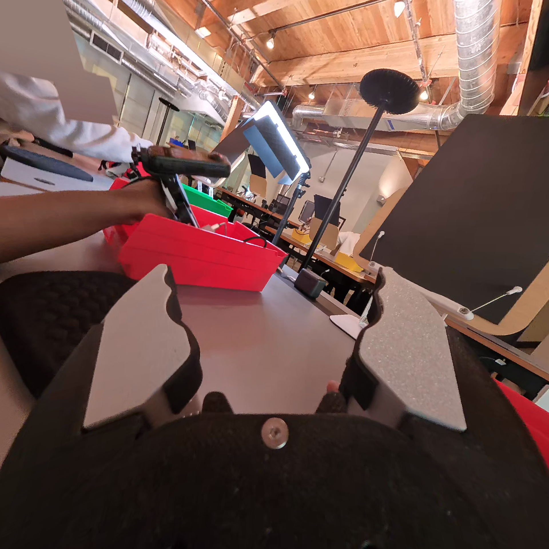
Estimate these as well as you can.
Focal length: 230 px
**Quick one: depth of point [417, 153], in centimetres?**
about 433 centimetres

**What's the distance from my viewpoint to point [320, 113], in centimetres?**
about 396 centimetres

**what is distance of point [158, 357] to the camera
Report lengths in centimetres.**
about 7 centimetres

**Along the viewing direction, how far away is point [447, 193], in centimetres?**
about 52 centimetres

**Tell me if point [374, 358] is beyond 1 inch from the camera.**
yep

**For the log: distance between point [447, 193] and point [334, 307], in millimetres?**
about 384 millimetres

